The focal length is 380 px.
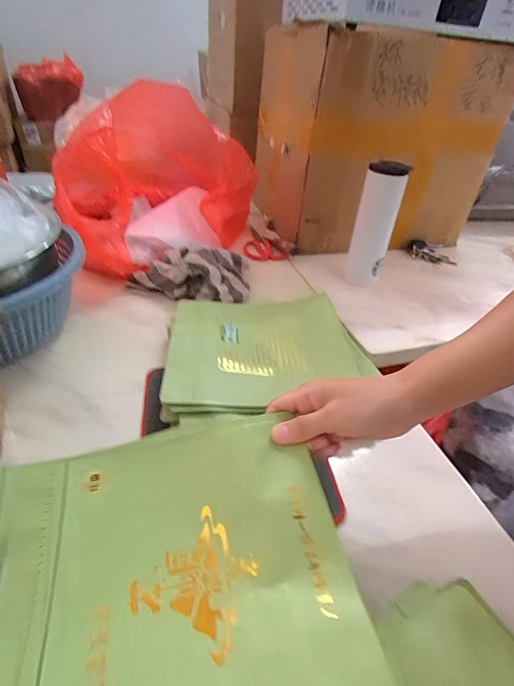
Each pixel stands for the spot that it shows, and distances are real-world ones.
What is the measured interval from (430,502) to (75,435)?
395mm

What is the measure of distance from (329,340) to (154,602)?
1.204 feet

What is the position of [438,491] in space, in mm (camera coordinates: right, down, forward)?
(195, 160, 411)

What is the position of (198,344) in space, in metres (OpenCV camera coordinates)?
(-0.078, 0.002, 0.512)

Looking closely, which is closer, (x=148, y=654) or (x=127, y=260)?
(x=148, y=654)

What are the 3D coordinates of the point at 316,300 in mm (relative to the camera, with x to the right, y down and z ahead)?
(92, -66, 592)

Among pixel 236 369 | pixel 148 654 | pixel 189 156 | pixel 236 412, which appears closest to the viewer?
pixel 148 654

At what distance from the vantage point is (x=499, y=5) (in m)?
0.647

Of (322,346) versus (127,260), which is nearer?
(322,346)

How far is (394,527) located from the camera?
37.6 cm

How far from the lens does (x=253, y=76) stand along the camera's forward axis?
1037 mm

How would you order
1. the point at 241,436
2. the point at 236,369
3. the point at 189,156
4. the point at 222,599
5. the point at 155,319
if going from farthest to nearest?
the point at 189,156, the point at 155,319, the point at 236,369, the point at 241,436, the point at 222,599

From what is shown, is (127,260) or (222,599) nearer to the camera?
(222,599)

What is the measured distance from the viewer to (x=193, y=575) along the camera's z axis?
0.271 m

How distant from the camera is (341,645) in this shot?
0.789 ft

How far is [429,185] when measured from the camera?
2.729 feet

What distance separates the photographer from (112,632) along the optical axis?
0.243 meters

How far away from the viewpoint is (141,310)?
0.639 m

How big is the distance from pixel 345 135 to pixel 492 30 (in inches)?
11.79

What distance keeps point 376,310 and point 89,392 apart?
488 millimetres

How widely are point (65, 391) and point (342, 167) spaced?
2.053 feet

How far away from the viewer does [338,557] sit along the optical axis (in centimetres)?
27.7

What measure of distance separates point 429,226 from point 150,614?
3.000ft
